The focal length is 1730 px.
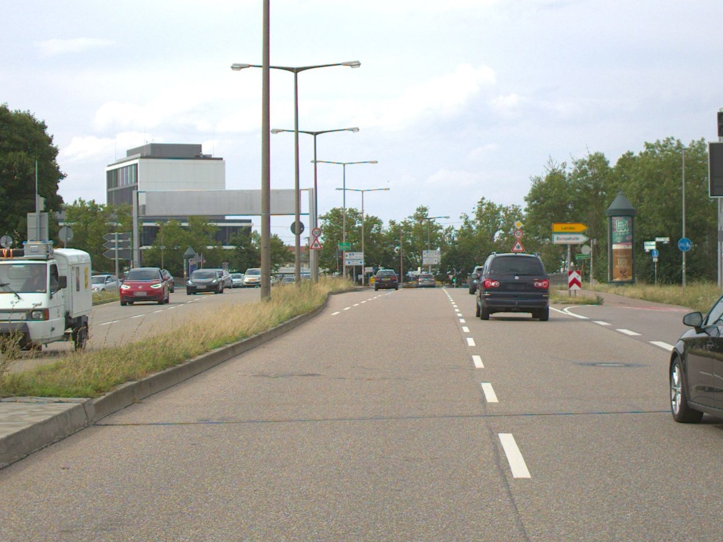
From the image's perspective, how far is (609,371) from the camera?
78.7 feet

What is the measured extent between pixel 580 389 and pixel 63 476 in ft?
32.9

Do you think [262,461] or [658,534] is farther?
[262,461]

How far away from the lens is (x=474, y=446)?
1406 cm

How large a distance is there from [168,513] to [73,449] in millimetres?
3162

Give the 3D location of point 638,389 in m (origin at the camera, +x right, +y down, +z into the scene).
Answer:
(3.30, 1.41, 20.58)

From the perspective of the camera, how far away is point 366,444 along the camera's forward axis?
1404 centimetres

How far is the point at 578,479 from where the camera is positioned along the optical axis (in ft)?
39.4

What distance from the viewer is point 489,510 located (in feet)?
34.3

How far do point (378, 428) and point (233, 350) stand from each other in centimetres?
951

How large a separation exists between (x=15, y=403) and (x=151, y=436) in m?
1.32

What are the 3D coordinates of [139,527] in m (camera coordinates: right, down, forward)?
(-1.25, 1.43, 9.71)

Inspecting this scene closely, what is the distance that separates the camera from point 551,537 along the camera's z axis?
31.1ft

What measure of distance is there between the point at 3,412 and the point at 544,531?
19.3ft

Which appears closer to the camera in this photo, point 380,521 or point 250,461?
point 380,521

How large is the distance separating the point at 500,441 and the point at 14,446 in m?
4.28

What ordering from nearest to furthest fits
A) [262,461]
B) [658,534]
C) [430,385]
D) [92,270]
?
[658,534], [262,461], [430,385], [92,270]

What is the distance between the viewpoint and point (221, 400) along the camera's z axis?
705 inches

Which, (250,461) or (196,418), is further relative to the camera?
(196,418)

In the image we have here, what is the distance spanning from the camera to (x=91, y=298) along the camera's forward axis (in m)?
29.1

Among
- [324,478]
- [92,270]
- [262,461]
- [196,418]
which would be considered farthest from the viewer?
[92,270]

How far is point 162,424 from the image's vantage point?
15.3 m

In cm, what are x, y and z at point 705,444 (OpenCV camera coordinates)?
(286, 143, 1433)
